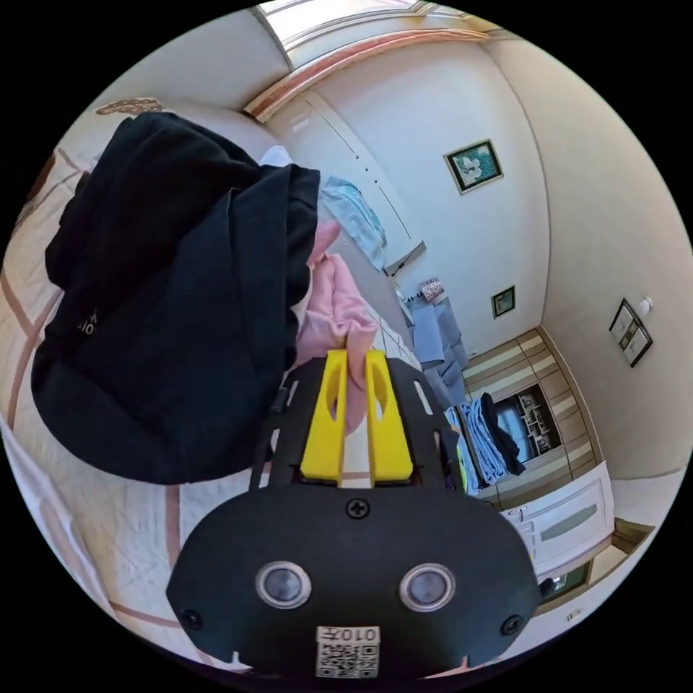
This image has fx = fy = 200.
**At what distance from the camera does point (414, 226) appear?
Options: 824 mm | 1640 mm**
1640 mm

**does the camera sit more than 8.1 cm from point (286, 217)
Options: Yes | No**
Yes

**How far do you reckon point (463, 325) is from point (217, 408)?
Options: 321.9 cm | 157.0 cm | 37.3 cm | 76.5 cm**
321.9 cm

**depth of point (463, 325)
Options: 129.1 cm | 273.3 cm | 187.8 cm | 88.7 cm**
273.3 cm

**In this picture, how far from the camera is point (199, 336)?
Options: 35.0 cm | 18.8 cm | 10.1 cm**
10.1 cm

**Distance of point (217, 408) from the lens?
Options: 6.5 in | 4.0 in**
4.0 in

